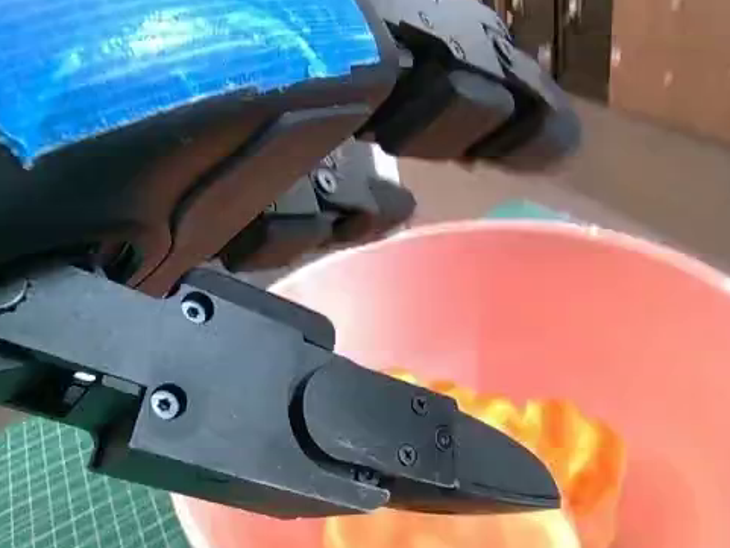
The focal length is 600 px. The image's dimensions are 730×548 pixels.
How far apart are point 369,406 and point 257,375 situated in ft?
0.082

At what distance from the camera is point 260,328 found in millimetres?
82

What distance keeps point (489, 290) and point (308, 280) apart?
3.25 inches

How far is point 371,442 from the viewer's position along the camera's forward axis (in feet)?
0.319

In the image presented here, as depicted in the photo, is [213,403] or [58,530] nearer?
[213,403]

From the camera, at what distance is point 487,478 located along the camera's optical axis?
4.52 inches

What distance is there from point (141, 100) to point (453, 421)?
8.1cm

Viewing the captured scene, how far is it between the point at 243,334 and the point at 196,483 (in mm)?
22

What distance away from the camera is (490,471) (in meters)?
0.116

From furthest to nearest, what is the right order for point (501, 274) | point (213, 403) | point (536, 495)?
1. point (501, 274)
2. point (536, 495)
3. point (213, 403)

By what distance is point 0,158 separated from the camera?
0.176ft

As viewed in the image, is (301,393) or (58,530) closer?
(301,393)

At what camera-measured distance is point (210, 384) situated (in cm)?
7.5

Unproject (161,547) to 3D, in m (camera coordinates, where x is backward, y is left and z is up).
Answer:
(-0.268, 0.095, -0.128)

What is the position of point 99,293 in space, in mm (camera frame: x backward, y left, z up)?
(-69, 31, -2)

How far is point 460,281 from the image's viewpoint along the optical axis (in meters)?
0.276

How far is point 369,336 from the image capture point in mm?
271
